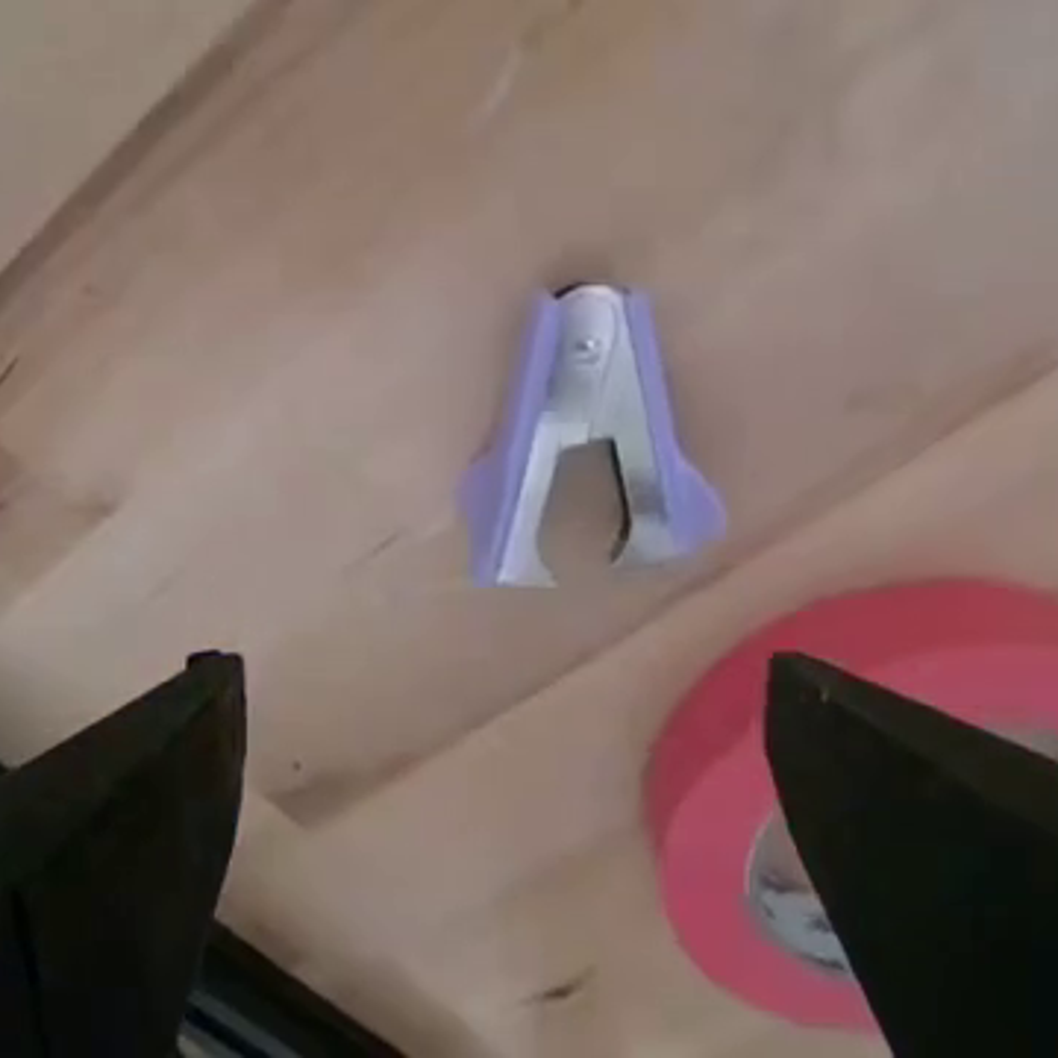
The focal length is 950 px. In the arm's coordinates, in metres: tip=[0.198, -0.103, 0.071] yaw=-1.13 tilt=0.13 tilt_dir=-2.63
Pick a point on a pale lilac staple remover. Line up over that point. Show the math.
Pale lilac staple remover: pixel (586, 398)
Where the gripper would land: (476, 427)
Gap right in the picture: about 0.019 m
Gap up in the picture: about 0.010 m
Picture right, in the arm's axes = (cos(yaw), sin(yaw)) = (cos(-1.13), sin(-1.13)) = (0.427, -0.904)
Picture up, in the arm's axes = (-sin(yaw), cos(yaw)) = (0.904, 0.427)
Move = gap right * picture right + gap up * picture up = 0.019 * (0.427, -0.904) + 0.010 * (0.904, 0.427) = (0.017, -0.013) m
Goal = tip + move = (0.198, -0.103) + (0.017, -0.013) = (0.215, -0.116) m
Distance to move = sqrt(0.017^2 + (-0.013)^2) = 0.021 m
Lined up before moving (within 0.02 m)? 0.021 >= 0.02, so no
